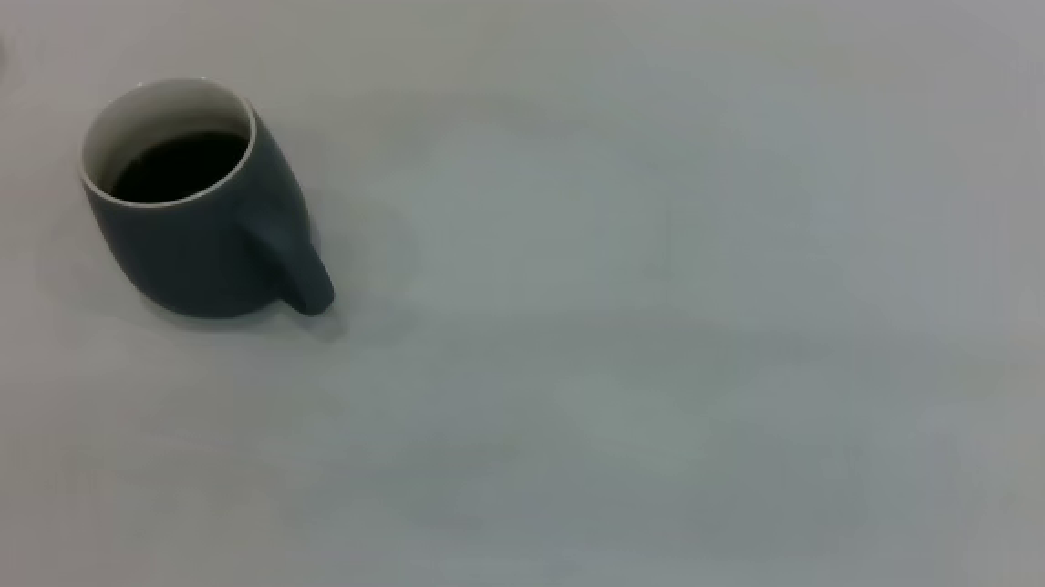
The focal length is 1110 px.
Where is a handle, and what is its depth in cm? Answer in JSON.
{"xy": [285, 248], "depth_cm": 54.0}
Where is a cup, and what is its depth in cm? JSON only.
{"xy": [216, 257], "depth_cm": 54.2}
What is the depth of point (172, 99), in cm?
56.0
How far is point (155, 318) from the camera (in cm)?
58.2
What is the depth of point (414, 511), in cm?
52.8
